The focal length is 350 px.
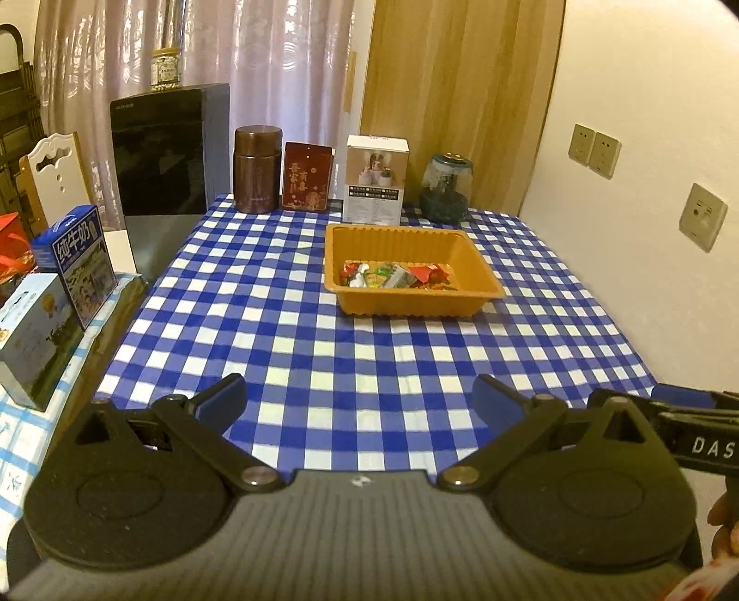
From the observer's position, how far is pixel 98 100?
1.226 m

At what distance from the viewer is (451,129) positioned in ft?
2.644

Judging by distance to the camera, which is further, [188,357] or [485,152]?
[485,152]

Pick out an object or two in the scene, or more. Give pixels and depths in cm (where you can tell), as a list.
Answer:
- red tin (308,175): 75.6 cm
- white box (377,178): 73.2 cm
- glass jar (445,187)
- brown canister (257,168): 71.8 cm
- orange plastic tray (480,303): 52.4 cm
- black appliance (166,148): 82.0 cm

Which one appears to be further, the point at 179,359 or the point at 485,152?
the point at 485,152

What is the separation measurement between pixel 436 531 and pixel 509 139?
99.4cm

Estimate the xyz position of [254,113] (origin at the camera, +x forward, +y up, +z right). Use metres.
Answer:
(1.482, 0.883, -0.524)

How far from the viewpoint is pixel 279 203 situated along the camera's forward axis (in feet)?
2.677

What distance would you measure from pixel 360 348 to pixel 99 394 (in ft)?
1.197

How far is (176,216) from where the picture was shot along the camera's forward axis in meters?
0.949

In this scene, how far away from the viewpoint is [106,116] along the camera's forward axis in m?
1.307

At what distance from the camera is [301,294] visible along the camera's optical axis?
55.6 centimetres

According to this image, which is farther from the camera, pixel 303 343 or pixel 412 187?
pixel 412 187

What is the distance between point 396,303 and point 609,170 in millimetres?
573

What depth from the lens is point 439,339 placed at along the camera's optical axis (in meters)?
0.503

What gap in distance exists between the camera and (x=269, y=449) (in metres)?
0.327

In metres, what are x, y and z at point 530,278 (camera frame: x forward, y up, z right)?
(0.683, 0.030, 0.369)

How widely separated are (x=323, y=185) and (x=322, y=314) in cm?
37.8
